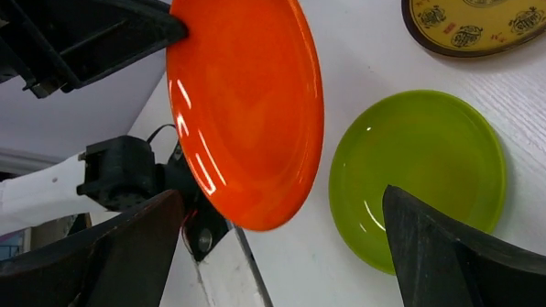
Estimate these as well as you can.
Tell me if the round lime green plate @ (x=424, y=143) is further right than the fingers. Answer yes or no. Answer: Yes
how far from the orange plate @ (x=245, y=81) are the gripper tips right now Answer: 0.081 meters
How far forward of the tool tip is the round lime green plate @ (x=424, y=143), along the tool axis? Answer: 0.108 meters
